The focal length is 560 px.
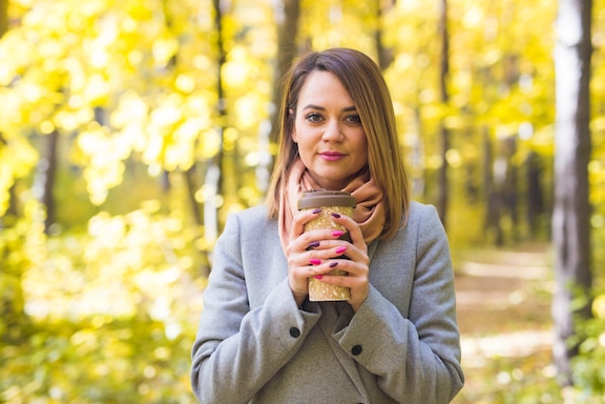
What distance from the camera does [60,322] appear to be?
6.43 meters

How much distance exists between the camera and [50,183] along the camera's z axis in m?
11.6

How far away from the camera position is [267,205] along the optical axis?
173 centimetres

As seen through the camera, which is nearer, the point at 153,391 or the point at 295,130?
the point at 295,130

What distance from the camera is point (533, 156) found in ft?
68.7

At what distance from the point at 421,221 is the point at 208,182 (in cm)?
573

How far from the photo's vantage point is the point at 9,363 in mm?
5252

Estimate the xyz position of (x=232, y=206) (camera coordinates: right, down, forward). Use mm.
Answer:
(-772, 52, 6146)

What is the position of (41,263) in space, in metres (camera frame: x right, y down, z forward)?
(-3.66, 0.86, 7.82)

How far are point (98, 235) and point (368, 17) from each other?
314 inches

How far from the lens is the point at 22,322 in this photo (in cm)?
617

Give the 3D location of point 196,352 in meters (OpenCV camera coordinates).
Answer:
(-0.30, 0.42, 1.56)

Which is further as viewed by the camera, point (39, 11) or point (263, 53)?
point (263, 53)

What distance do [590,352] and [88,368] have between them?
4483 millimetres

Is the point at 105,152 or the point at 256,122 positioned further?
the point at 256,122

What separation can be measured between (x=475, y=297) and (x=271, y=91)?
7.18 metres

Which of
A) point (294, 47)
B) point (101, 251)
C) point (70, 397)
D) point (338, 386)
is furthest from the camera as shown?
point (101, 251)

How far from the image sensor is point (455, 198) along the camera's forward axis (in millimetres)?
22309

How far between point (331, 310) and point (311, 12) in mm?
12251

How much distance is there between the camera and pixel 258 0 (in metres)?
12.1

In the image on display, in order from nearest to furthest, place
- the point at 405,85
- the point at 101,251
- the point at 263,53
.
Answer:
1. the point at 101,251
2. the point at 263,53
3. the point at 405,85

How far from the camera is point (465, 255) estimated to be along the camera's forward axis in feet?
51.2

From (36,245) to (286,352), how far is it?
5.88m
